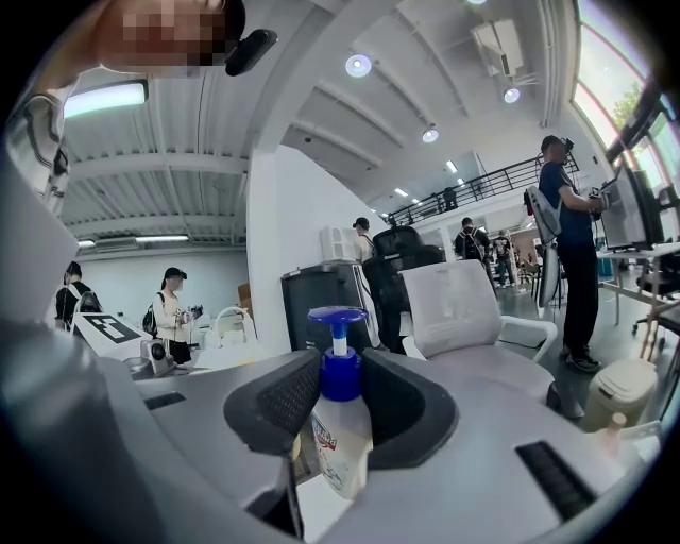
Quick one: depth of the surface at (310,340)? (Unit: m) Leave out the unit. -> 1.16
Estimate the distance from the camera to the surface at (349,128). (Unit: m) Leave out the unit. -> 4.30
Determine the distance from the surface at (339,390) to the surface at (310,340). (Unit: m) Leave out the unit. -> 1.17
